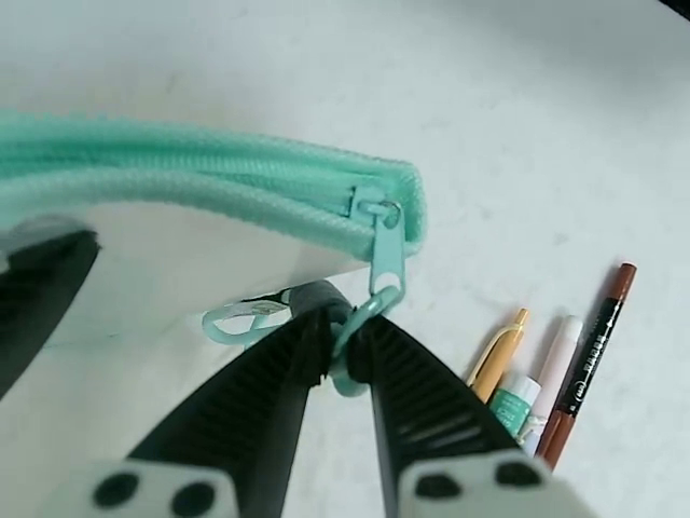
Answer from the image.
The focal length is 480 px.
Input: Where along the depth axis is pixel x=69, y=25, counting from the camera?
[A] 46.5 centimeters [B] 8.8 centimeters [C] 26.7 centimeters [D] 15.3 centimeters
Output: C
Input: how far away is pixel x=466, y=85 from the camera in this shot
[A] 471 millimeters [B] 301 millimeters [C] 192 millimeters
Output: B
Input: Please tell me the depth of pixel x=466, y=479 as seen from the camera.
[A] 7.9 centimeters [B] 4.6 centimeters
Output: A
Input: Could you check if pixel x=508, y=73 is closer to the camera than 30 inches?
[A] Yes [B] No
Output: A
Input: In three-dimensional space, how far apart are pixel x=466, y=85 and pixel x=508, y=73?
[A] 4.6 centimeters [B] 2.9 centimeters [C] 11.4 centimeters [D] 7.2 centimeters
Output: B
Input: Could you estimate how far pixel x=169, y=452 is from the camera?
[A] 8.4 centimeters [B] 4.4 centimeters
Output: A
